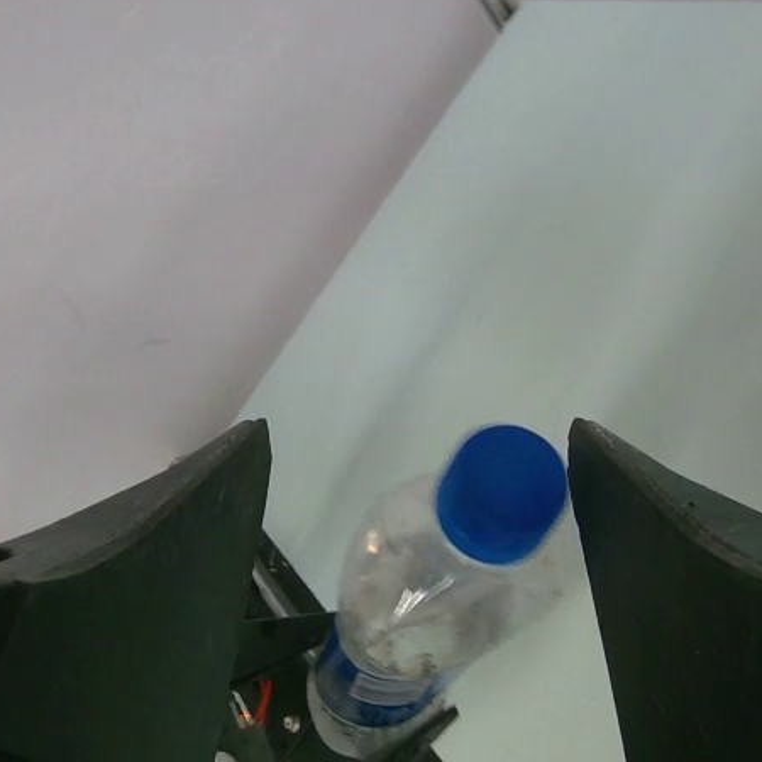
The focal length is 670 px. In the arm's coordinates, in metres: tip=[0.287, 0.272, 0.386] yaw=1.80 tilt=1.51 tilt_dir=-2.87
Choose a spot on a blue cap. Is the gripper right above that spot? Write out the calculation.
Blue cap: at (503, 490)
Where the gripper would land: (450, 458)
Offset right in the image ≈ 0.010 m
Offset up in the image ≈ -0.010 m
Image right, in the arm's axes = (cos(yaw), sin(yaw)) = (cos(1.80), sin(1.80)) = (-0.227, 0.974)
Image up, in the arm's axes = (-sin(yaw), cos(yaw)) = (-0.974, -0.227)
Move = offset right * image right + offset up * image up = 0.010 * (-0.227, 0.974) + (-0.010) * (-0.974, -0.227) = (0.007, 0.012) m
Target = tip + move = (0.287, 0.272) + (0.007, 0.012) = (0.294, 0.284) m
Distance to move = sqrt(0.007^2 + 0.012^2) = 0.014 m
Lined up (within 0.02 m)? 0.014 < 0.02, so yes
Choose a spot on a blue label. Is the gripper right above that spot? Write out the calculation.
Blue label: at (368, 698)
Where the gripper would land: (450, 458)
Offset right in the image ≈ -0.100 m
Offset up in the image ≈ -0.034 m
Image right, in the arm's axes = (cos(yaw), sin(yaw)) = (cos(1.80), sin(1.80)) = (-0.227, 0.974)
Image up, in the arm's axes = (-sin(yaw), cos(yaw)) = (-0.974, -0.227)
Move = offset right * image right + offset up * image up = -0.100 * (-0.227, 0.974) + (-0.034) * (-0.974, -0.227) = (0.056, -0.090) m
Target = tip + move = (0.287, 0.272) + (0.056, -0.090) = (0.343, 0.182) m
Distance to move = sqrt(0.056^2 + (-0.090)^2) = 0.106 m
Lined up (within 0.02 m)? 0.106 >= 0.02, so no
